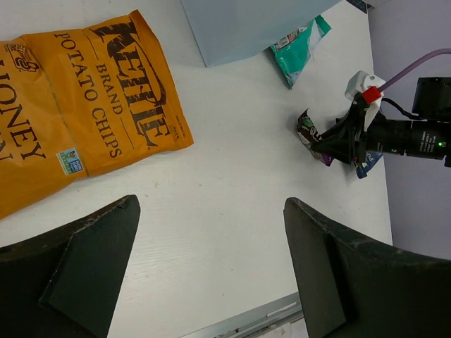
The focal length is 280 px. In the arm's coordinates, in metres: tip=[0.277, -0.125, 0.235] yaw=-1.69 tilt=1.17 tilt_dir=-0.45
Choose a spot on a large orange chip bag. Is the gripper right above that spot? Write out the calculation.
Large orange chip bag: pixel (89, 105)
Where the gripper would land: (103, 211)
Gap right in the image ~ -0.034 m
Gap up in the image ~ 0.107 m
Image right, in the arm's axes = (cos(yaw), sin(yaw)) = (cos(-1.69), sin(-1.69)) = (-0.119, -0.993)
Image up, in the arm's axes = (-sin(yaw), cos(yaw)) = (0.993, -0.119)
Move = gap right * image right + gap up * image up = -0.034 * (-0.119, -0.993) + 0.107 * (0.993, -0.119) = (0.110, 0.021) m
Target = tip + move = (0.277, -0.125) + (0.110, 0.021) = (0.387, -0.104) m
Length of the move = sqrt(0.110**2 + 0.021**2) = 0.112 m
Lined up (within 0.02 m)? 0.112 >= 0.02, so no
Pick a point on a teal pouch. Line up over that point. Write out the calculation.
Teal pouch: pixel (293, 51)
Where the gripper would land: (103, 211)
Gap right in the image ~ 0.297 m
Gap up in the image ~ 0.295 m
Image right, in the arm's axes = (cos(yaw), sin(yaw)) = (cos(-1.69), sin(-1.69)) = (-0.119, -0.993)
Image up, in the arm's axes = (-sin(yaw), cos(yaw)) = (0.993, -0.119)
Move = gap right * image right + gap up * image up = 0.297 * (-0.119, -0.993) + 0.295 * (0.993, -0.119) = (0.258, -0.330) m
Target = tip + move = (0.277, -0.125) + (0.258, -0.330) = (0.535, -0.455) m
Length of the move = sqrt(0.258**2 + (-0.330)**2) = 0.419 m
Lined up before moving (within 0.02 m)? 0.419 >= 0.02, so no
